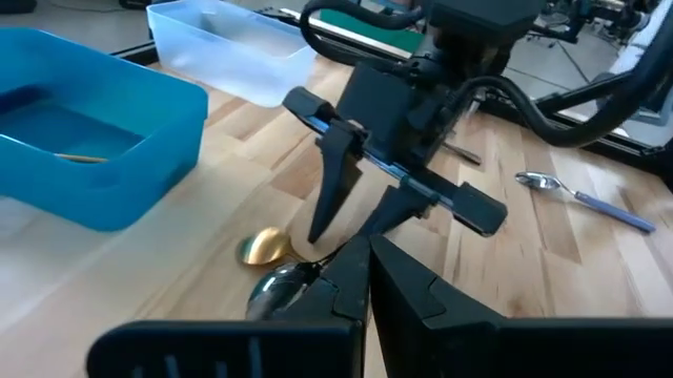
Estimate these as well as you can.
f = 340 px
Between pixel x=331, y=117 and pixel x=48, y=78, the object deeper in the scene is pixel x=48, y=78.
Pixel x=379, y=190 lies at a distance from pixel x=619, y=311 of about 9.3 in.
Pixel x=342, y=223 and pixel x=22, y=221 are 9.0 in apart.
The actual distance between pixel x=48, y=78 and pixel x=331, y=117 is close to 10.8 in.
The camera is separated from pixel x=619, y=311 by 11.6 in.
Pixel x=22, y=221 sits 9.0 in from the camera.
Of the two, pixel x=342, y=223 and pixel x=379, y=190, the farther is pixel x=379, y=190.
